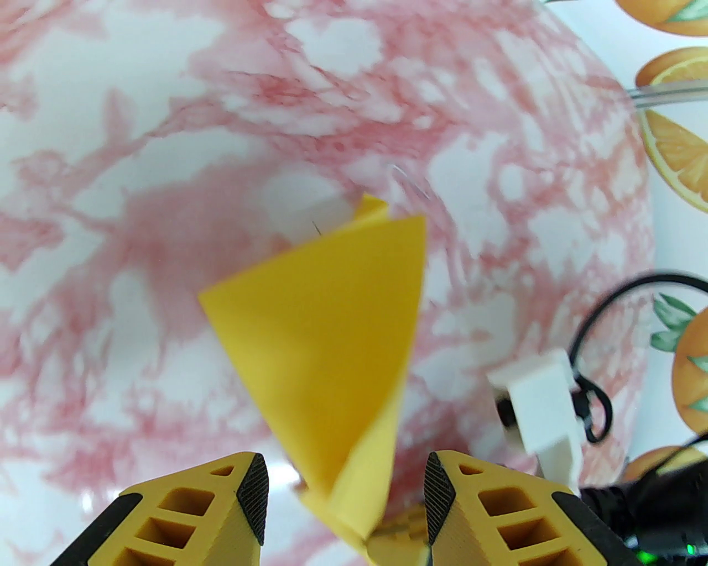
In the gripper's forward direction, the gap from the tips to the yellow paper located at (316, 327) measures 2.2 in.
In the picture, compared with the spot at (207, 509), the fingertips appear higher.
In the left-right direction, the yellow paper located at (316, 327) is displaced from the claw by 0.1 in left.
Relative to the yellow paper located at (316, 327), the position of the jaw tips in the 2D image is lower.
